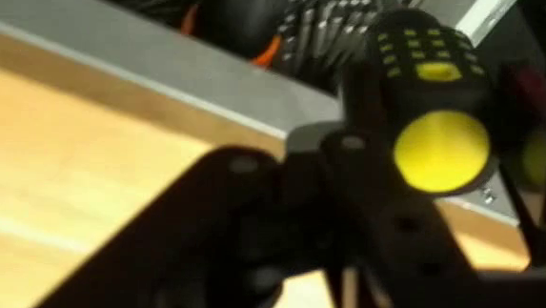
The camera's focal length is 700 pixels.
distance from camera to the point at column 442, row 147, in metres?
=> about 0.157 metres
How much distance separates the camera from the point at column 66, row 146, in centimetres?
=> about 25.0 centimetres
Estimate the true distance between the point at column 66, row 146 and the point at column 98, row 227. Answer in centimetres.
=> about 3.9 centimetres
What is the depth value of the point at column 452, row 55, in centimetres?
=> about 16.4 centimetres
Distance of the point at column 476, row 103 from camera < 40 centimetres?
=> yes
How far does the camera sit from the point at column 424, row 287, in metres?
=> about 0.084 metres
